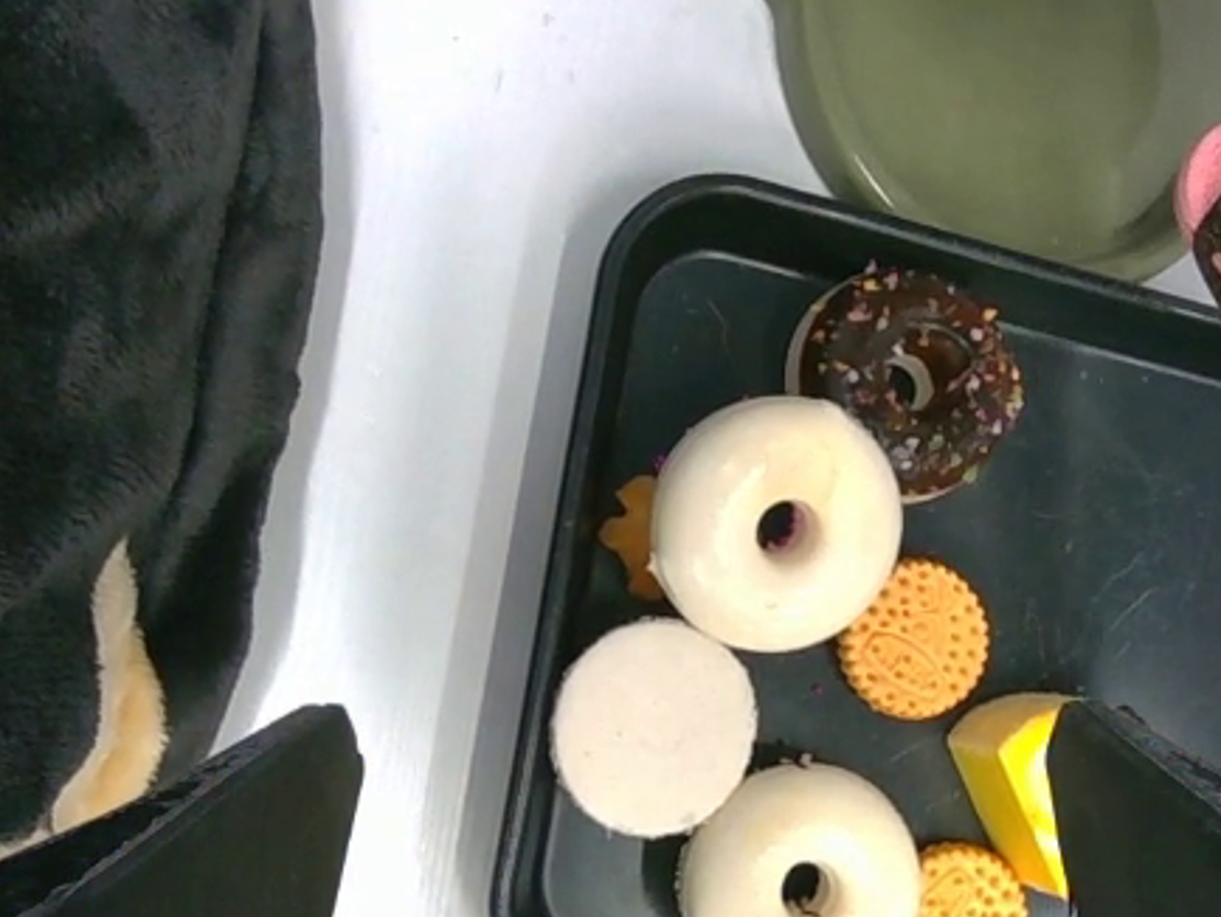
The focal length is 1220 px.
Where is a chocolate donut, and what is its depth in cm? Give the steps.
Pixel: (901, 353)
Endpoints: (830, 292), (994, 445)
Size in pixels = sqrt((994 - 830)^2 + (445 - 292)^2) = 224 px
Actual size: about 6.5 cm
Depth = focal length * actual size / size in pixels = 1220 * 6.5 / 224 = 35.4 cm
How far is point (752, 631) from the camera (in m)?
0.32
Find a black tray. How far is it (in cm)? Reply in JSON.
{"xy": [1199, 600], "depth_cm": 40.7}
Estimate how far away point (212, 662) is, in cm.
27.1
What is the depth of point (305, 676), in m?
0.33
